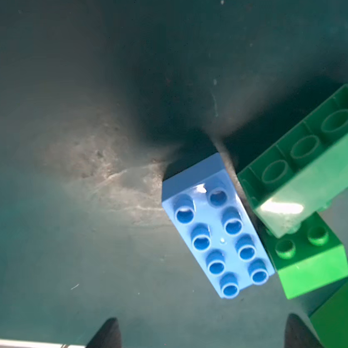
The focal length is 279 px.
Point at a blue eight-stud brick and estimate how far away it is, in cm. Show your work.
Location: (218, 226)
Edge pixels: (186, 245), (247, 215)
Size in the image = sqrt((247 - 186)^2 + (245 - 215)^2) = 68 px
Actual size ≈ 3.0 cm
Distance = focal length * actual size / size in the image = 279 * 3.0 / 68 = 12.3 cm
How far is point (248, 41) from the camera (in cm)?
11.7
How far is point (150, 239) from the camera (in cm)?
15.3
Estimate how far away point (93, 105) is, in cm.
12.2
